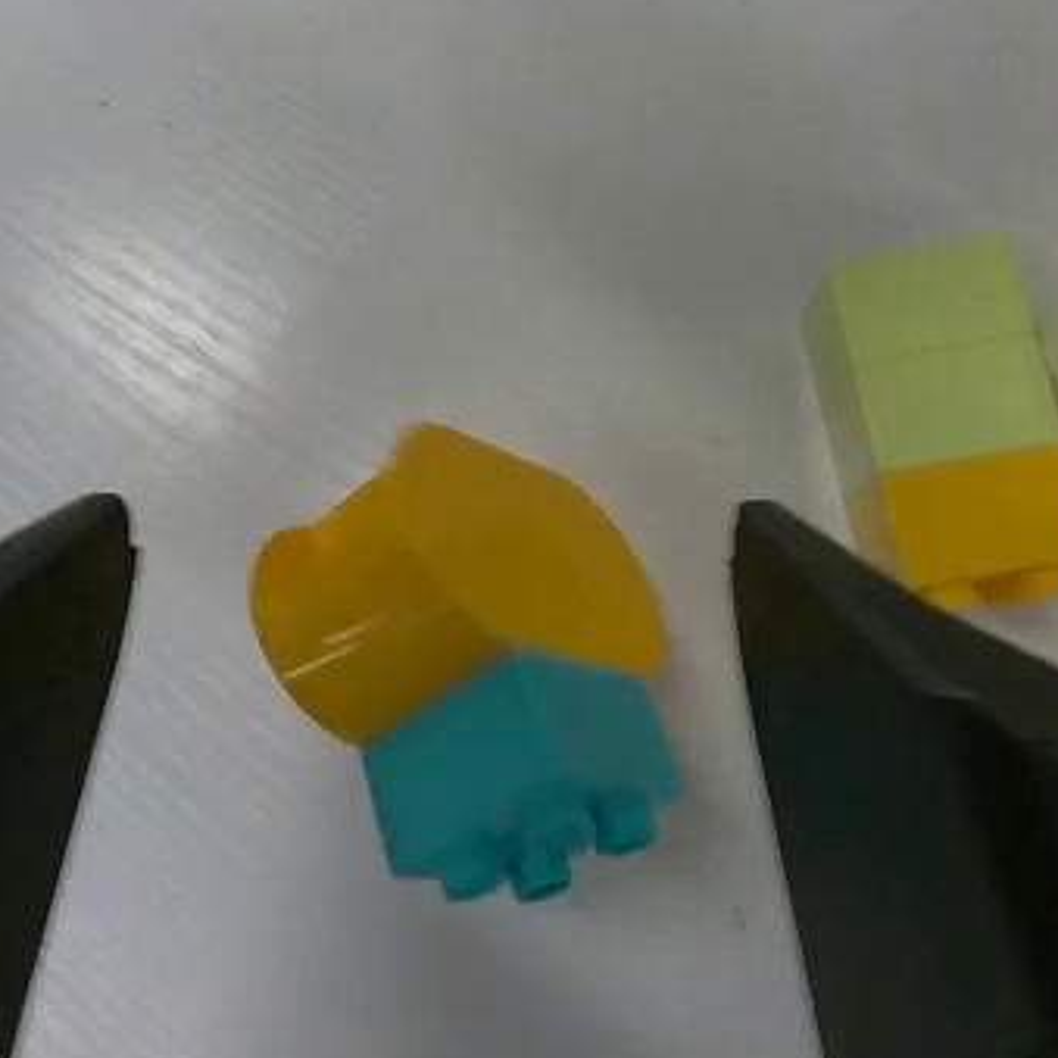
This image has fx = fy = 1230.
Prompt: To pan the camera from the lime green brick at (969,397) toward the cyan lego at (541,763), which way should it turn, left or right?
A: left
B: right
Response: A

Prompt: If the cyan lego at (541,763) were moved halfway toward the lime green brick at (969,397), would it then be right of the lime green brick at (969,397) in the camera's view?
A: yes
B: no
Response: B

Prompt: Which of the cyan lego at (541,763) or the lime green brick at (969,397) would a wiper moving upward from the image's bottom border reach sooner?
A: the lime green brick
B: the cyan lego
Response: B

